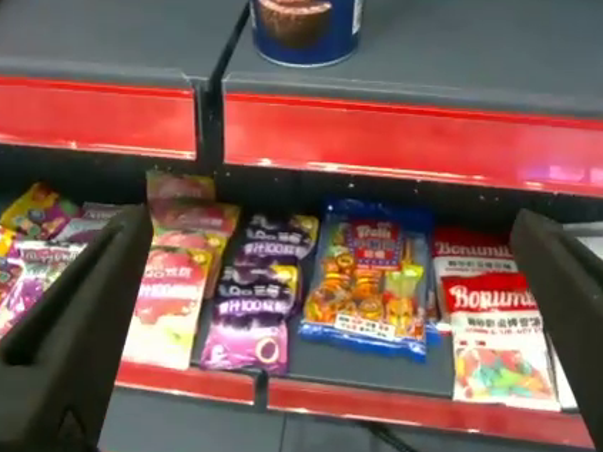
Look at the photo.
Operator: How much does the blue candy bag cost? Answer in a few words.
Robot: Can't tell from the photo.
Operator: the depth at point [566, 79]? I need it in inches.
Robot: ~10.5 inches
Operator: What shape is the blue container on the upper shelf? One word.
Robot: Cylindrical
Operator: What is the distance between point [230, 342] and the red rail seen at [471, 137], measured point to point? I need it in inches.
Robot: ~16.8 inches
Operator: does the red rail seen at [471, 137] exceed 4.8 inches in distance from the camera
Robot: yes
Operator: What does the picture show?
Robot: A gripper's dark fingers frame a store shelf with red edges, holding colorful bags of candy, with a blue can on the shelf above.
